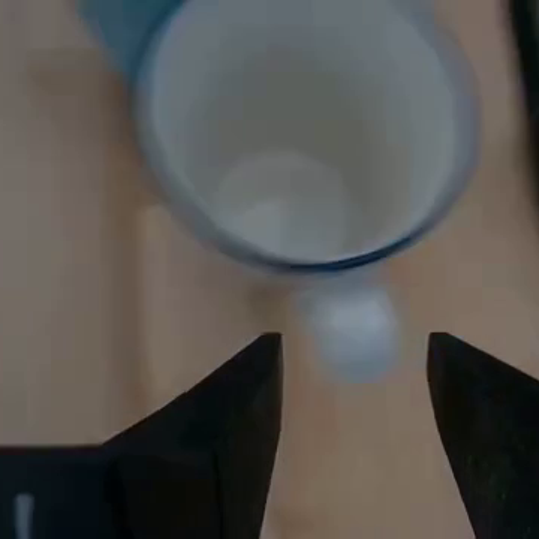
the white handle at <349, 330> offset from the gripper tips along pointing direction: 103 mm
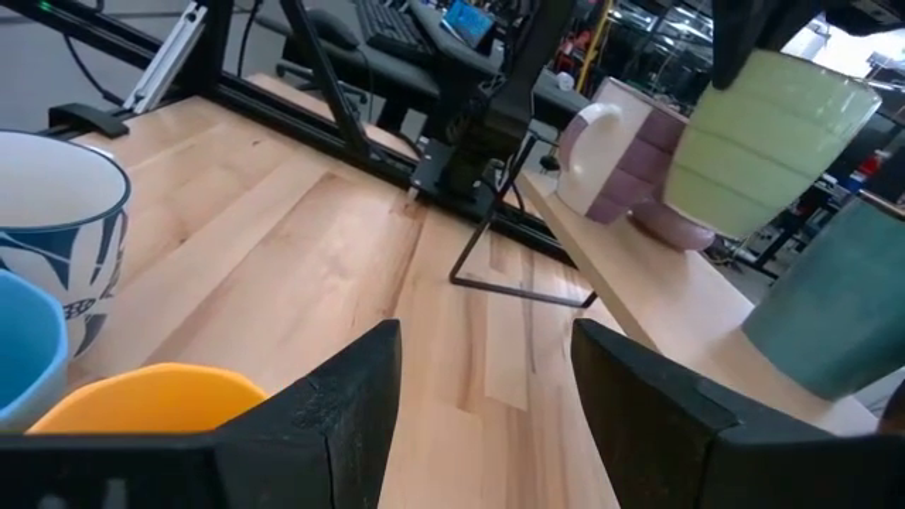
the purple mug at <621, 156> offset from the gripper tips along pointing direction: 260 mm
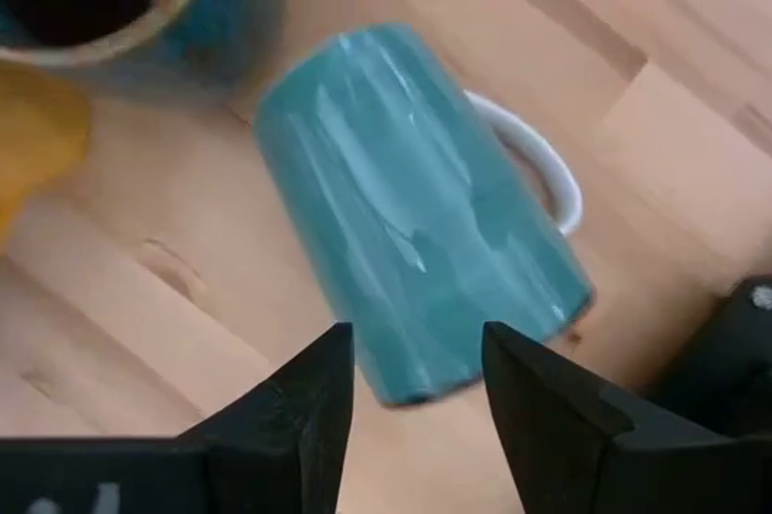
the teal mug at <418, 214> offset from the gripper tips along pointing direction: 43 mm
